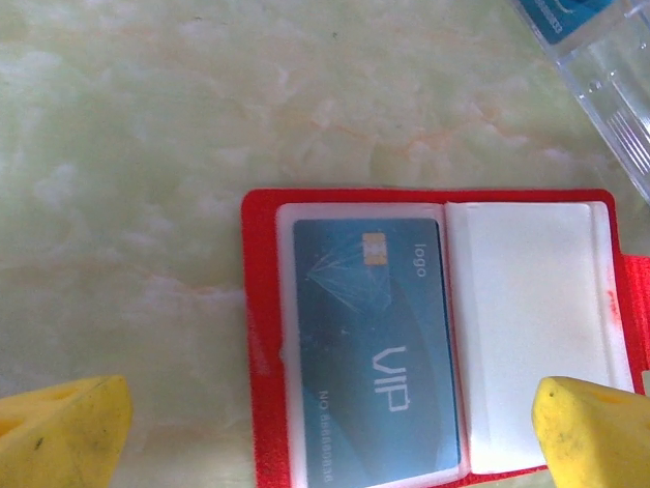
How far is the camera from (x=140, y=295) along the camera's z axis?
0.13 meters

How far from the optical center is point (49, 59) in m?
0.13

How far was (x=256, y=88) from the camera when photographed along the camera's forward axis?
0.485 ft

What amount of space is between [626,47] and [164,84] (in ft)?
0.71

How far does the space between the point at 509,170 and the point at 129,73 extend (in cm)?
15.1

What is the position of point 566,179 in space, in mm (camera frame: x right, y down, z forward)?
(107, -28, 178)

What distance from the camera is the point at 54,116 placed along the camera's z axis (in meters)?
0.13

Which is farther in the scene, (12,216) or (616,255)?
(616,255)

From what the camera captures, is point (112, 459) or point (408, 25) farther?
point (408, 25)

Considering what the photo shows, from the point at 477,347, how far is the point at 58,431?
0.410 feet

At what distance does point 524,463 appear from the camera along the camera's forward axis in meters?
0.14

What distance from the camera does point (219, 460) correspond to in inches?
4.97

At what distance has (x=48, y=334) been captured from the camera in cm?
12.0

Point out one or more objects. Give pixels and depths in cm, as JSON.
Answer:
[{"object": "facing pocket", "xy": [532, 338], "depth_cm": 15.2}]

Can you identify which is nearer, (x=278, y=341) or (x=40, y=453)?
(x=40, y=453)

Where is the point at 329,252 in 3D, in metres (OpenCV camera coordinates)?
(0.001, 0.003, 0.134)

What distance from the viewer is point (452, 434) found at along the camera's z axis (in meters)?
0.14

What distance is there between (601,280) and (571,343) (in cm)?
3.1
